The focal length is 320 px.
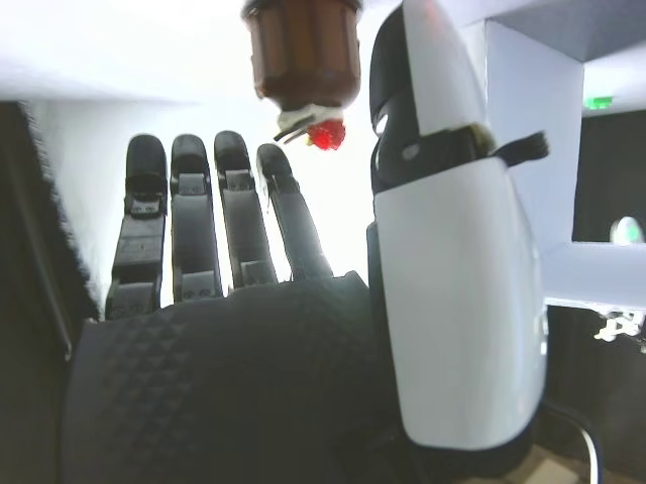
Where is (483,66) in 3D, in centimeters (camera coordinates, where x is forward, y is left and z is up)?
(18.6, -9.5, 11.6)

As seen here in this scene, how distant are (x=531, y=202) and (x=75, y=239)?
1.351ft

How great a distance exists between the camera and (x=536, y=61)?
0.22 meters

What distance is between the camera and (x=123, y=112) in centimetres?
29.7

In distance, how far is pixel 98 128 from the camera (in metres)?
0.29

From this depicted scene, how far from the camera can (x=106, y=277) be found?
31.9cm

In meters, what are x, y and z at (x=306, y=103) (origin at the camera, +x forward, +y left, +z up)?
(0.157, 0.009, 0.077)

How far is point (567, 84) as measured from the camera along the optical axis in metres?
0.26

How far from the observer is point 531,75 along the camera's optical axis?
216mm

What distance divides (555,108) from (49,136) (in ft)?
1.46

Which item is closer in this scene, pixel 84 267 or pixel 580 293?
pixel 580 293

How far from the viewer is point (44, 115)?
27.7 centimetres

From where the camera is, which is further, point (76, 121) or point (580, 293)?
point (76, 121)

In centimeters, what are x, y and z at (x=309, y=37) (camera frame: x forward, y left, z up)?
(14.2, 0.7, 10.1)

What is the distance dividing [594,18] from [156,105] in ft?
1.15

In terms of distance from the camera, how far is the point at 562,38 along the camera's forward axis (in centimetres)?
21.1

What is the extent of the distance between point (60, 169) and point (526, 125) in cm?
40.0

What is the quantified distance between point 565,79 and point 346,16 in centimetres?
22.0

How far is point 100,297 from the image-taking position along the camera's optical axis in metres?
0.32

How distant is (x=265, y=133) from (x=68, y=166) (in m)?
0.20
